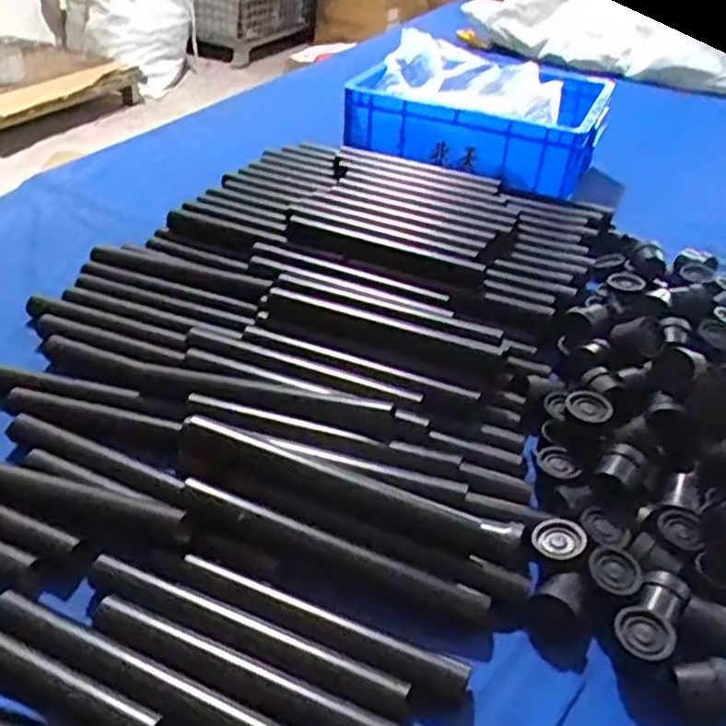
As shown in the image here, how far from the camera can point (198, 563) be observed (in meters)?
0.484

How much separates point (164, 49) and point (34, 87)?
47.7 cm

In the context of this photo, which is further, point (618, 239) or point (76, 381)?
point (618, 239)

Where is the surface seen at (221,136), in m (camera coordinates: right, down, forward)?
(-0.194, -0.311, 1.001)

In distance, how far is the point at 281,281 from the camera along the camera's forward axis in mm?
694

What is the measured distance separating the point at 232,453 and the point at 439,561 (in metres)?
0.168

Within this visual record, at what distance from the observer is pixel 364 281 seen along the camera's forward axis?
71.3 centimetres

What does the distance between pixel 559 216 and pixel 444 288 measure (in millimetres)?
217

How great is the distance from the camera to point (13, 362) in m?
0.652

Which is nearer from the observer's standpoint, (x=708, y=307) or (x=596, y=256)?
(x=708, y=307)

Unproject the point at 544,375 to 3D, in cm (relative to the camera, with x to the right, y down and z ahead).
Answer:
(16.0, 1.1, 64.4)

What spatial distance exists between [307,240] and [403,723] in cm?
48.1

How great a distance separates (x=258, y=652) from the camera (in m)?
0.442

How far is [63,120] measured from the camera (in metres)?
2.451

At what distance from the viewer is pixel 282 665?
0.436 m

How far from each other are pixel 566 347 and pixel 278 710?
401 mm

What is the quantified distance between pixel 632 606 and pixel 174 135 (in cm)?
85.9

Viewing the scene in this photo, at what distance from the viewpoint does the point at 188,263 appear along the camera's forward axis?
0.758 metres

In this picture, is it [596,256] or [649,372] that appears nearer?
[649,372]

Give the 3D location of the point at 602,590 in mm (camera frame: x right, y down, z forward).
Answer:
(155, 148, 473)

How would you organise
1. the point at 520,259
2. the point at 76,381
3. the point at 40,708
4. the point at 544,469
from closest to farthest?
the point at 40,708 → the point at 544,469 → the point at 76,381 → the point at 520,259

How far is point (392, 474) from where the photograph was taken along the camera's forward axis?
52.4 centimetres

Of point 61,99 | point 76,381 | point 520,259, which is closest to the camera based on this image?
point 76,381
